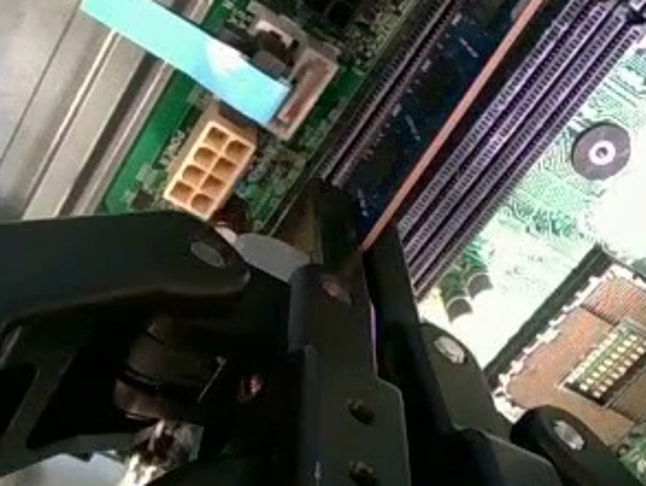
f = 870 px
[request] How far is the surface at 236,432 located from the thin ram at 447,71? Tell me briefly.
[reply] Around 2.9 inches.
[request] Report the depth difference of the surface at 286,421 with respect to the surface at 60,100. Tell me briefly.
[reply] Close to -3.5 inches.
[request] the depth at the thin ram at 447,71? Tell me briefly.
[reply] The thin ram at 447,71 sits about 5.8 inches away.
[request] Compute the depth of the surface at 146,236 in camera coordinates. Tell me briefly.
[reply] Approximately 4.2 inches.
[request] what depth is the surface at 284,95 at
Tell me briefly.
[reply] The surface at 284,95 sits about 5.7 inches away.
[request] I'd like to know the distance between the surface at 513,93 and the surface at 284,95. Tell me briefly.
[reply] Roughly 1.8 inches in a straight line.
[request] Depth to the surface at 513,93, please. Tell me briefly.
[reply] I'd say 6.4 inches.
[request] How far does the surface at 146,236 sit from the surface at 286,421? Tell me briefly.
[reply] Best guess: 1.2 inches.
